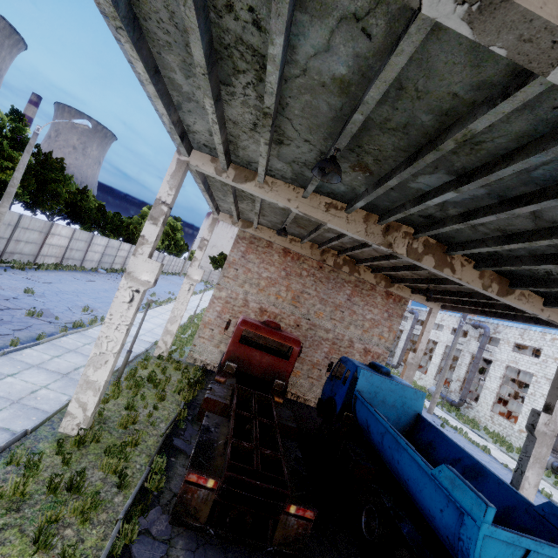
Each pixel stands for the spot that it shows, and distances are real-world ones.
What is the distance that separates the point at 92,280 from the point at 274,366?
21.7m

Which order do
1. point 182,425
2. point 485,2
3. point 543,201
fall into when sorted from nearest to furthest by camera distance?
point 485,2 < point 543,201 < point 182,425

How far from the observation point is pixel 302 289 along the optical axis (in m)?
15.6

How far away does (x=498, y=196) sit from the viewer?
17.1ft

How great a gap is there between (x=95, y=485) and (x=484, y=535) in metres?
7.58

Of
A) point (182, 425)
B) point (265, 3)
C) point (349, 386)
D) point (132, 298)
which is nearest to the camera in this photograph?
point (265, 3)

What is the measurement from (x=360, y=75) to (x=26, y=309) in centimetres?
1695

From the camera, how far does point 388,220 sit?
24.1ft

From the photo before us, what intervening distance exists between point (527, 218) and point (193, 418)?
11.0m

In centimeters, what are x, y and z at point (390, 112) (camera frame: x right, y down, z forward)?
(158, -236, 397)

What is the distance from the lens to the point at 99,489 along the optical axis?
5.96m

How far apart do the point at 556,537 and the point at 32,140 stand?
25692mm

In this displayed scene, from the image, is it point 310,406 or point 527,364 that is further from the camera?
point 527,364

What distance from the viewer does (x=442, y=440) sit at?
30.1 ft

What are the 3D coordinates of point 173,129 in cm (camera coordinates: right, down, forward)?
(-225, -320, 597)

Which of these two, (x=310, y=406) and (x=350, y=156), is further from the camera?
(x=310, y=406)

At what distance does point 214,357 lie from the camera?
15078 millimetres

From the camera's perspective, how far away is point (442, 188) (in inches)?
209

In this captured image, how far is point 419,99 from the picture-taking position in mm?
3584

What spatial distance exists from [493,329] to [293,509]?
1429 inches

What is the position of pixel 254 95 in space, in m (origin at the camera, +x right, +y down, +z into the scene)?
(-0.40, -2.97, 4.51)

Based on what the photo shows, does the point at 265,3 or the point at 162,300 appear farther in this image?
the point at 162,300

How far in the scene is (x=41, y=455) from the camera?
5.83 meters
